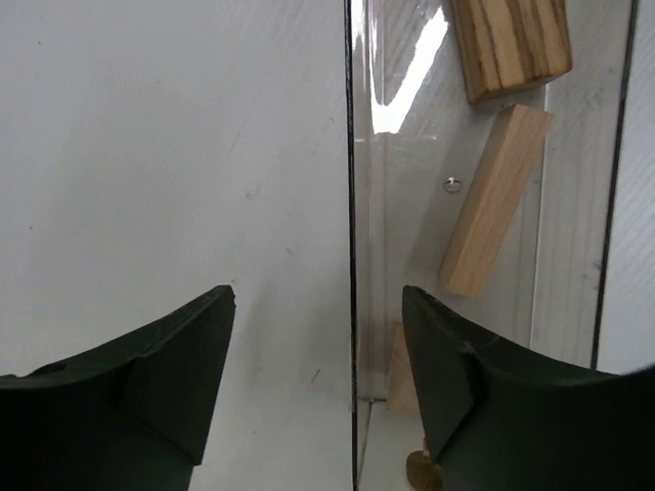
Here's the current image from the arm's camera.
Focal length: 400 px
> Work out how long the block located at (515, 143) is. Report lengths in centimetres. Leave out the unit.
7.7
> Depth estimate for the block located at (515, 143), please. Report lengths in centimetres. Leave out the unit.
15.1
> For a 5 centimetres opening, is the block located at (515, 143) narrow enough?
Yes.
